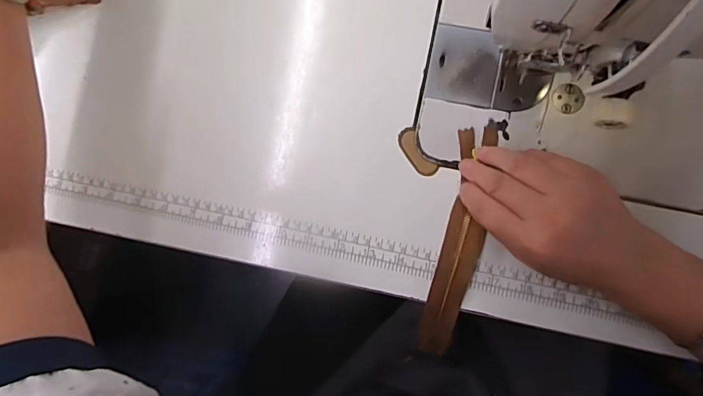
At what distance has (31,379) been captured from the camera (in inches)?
8.80

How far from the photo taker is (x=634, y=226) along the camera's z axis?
0.302 m

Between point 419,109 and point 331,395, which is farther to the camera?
point 331,395

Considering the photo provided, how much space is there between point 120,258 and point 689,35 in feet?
3.026

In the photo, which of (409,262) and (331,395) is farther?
(331,395)

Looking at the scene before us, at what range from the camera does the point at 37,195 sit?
0.302 meters

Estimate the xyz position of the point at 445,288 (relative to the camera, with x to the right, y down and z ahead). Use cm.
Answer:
(7.3, 7.0, 34.6)

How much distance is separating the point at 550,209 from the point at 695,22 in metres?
0.160

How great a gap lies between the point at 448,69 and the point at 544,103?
82 millimetres

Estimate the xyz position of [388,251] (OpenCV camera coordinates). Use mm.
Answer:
(30, 44, 364)

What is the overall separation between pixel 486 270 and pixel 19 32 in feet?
1.204

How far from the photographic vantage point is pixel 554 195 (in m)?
0.288

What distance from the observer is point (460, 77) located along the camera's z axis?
37.0cm

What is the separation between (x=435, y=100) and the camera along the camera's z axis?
37.0 cm

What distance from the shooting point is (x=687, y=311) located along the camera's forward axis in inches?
11.49

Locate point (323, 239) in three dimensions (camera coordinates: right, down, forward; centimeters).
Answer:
(-2.3, 3.5, 37.1)

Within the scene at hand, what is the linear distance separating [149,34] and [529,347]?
20.09 inches

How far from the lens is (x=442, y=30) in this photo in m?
0.374

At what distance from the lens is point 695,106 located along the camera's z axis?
0.348 m

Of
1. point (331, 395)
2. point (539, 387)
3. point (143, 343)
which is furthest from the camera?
point (143, 343)

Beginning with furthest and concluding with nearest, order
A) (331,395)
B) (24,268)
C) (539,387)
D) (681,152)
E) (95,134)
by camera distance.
1. (539,387)
2. (331,395)
3. (95,134)
4. (681,152)
5. (24,268)

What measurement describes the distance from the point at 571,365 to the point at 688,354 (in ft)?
0.724

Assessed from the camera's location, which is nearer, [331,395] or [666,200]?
[666,200]
